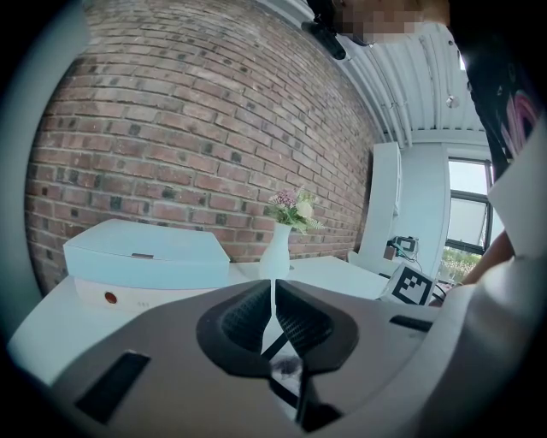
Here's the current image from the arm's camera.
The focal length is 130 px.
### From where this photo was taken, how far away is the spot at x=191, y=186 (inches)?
around 15.3 inches

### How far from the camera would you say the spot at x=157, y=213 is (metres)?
around 0.338 metres

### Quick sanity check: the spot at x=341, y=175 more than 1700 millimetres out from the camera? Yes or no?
no

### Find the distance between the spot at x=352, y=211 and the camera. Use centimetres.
around 110.3 centimetres

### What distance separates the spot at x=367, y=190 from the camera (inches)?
around 50.7 inches

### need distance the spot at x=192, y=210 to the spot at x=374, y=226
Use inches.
around 58.0 inches

